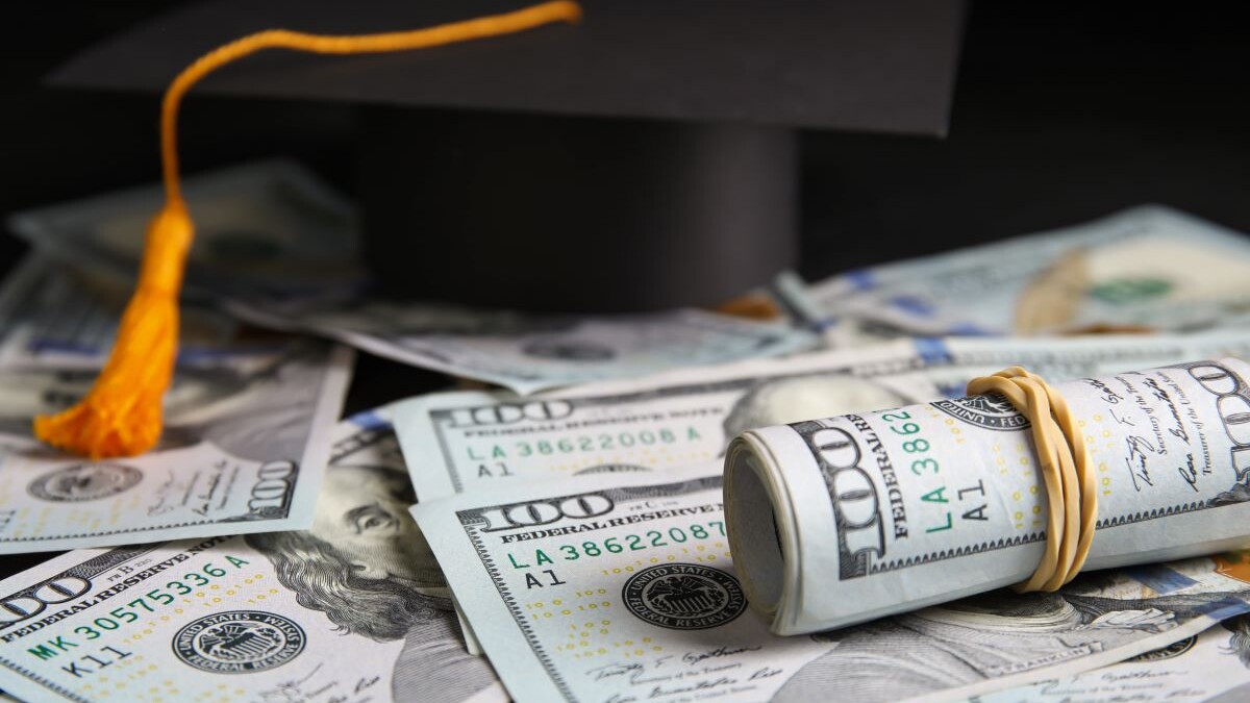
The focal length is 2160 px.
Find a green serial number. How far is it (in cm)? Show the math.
Location: (156, 598)
Edges: (75, 633), (243, 559)
Size in the image = sqrt((243 - 75)^2 + (633 - 559)^2) = 184 px
Physical size ≈ 2.6 cm
Distance = focal length * physical size / size in the image = 2160 * 2.6 / 184 = 30.5 cm
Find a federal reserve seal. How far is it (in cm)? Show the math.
Location: (239, 642)
Edges: (174, 646), (306, 638)
Size in the image = sqrt((306 - 174)^2 + (646 - 638)^2) = 132 px
Physical size ≈ 1.9 cm
Distance = focal length * physical size / size in the image = 2160 * 1.9 / 132 = 31.1 cm
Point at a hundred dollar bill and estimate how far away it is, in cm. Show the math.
Location: (527, 340)
Edges: (232, 309), (813, 344)
Size in the image = sqrt((813 - 232)^2 + (344 - 309)^2) = 582 px
Physical size ≈ 10.8 cm
Distance = focal length * physical size / size in the image = 2160 * 10.8 / 582 = 40.1 cm
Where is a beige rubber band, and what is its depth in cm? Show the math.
Location: (1055, 472)
Edges: (1027, 372), (1075, 574)
Size in the image = sqrt((1075 - 1027)^2 + (574 - 372)^2) = 208 px
Physical size ≈ 2.8 cm
Distance = focal length * physical size / size in the image = 2160 * 2.8 / 208 = 29.1 cm
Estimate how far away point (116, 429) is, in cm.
35.0
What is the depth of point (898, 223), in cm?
49.7
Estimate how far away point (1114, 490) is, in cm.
29.7
